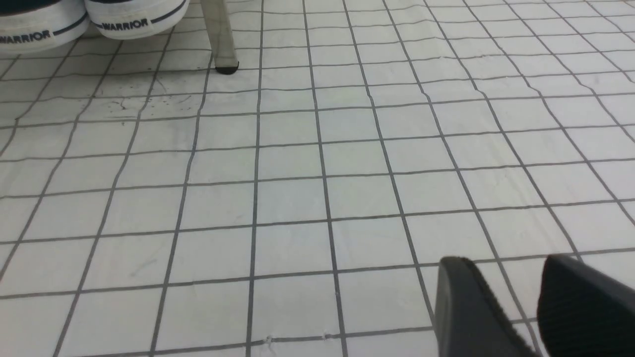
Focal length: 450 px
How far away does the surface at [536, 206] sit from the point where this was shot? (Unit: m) about 0.296 m
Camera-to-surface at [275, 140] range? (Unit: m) about 0.350 m
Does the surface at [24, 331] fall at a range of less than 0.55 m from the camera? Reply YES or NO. YES
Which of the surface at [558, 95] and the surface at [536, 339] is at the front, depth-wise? the surface at [536, 339]
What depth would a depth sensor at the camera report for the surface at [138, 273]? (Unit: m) about 0.260 m
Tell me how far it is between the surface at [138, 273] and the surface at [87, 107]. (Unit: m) about 0.196 m
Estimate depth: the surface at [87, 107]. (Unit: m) about 0.387 m
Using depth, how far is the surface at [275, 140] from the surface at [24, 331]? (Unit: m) about 0.200 m
